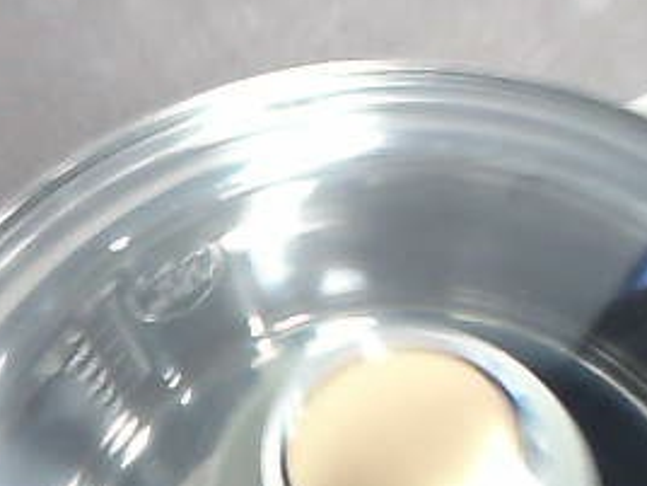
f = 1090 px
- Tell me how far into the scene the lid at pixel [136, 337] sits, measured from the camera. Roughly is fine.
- 29 cm.
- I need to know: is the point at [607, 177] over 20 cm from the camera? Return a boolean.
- True
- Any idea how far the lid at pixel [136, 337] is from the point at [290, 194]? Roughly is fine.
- 5 cm.
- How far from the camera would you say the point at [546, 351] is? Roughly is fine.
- 31 cm.
